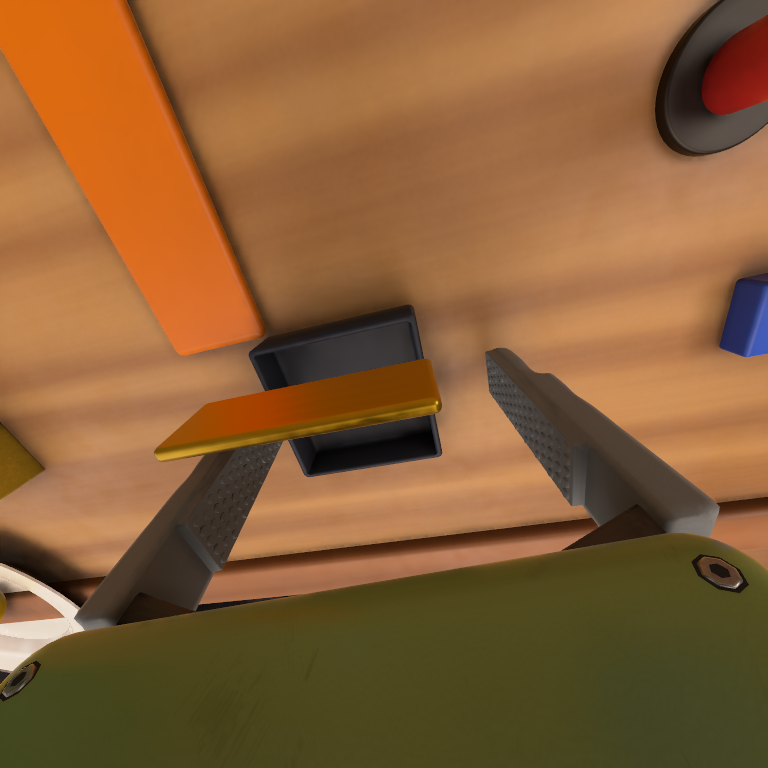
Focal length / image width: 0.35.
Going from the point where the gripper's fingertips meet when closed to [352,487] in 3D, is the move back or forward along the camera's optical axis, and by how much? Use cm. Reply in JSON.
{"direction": "forward", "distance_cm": 5.5}

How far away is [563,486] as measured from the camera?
8.6 cm

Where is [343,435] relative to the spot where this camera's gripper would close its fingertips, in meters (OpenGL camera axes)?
(-0.021, -0.024, -0.032)

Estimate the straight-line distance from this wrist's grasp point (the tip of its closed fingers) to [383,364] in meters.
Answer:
0.020

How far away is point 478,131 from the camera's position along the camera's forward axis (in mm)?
115

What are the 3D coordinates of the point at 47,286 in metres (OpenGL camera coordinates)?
(-0.166, 0.048, -0.149)

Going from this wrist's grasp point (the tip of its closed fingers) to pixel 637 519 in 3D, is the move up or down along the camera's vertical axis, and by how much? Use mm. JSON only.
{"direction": "down", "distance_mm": 19}

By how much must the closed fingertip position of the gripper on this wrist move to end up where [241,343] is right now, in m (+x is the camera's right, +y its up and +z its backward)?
(-0.072, 0.028, -0.012)

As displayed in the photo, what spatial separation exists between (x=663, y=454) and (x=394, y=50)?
239 mm

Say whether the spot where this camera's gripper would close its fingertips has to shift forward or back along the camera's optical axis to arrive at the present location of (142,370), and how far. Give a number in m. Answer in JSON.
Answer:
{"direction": "forward", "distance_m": 0.022}

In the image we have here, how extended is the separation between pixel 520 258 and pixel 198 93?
0.143m

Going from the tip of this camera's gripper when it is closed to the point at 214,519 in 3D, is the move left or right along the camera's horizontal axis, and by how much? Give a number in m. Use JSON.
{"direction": "left", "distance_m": 0.050}

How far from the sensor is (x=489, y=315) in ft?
0.479

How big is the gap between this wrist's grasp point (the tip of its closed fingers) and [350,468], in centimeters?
4.7

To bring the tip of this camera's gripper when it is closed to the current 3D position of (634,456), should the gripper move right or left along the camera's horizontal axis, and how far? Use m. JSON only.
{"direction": "right", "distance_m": 0.058}

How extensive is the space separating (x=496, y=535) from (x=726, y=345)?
0.538ft

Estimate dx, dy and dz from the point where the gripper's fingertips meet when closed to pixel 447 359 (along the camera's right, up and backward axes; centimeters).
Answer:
(3.6, 1.9, -1.1)

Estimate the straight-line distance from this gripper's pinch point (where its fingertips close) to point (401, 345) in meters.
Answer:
0.029

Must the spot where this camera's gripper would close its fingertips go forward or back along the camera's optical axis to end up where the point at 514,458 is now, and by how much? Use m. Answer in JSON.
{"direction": "forward", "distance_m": 0.038}

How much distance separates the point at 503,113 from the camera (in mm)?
112
